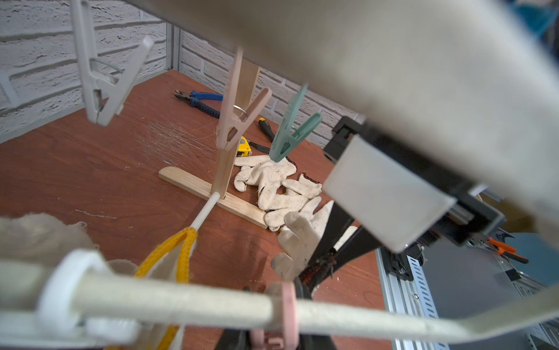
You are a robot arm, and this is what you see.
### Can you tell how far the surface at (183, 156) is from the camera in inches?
Depth: 16.4 inches.

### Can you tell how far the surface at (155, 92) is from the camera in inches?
Depth: 20.4 inches.

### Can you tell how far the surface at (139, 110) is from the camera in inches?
Depth: 17.9 inches.

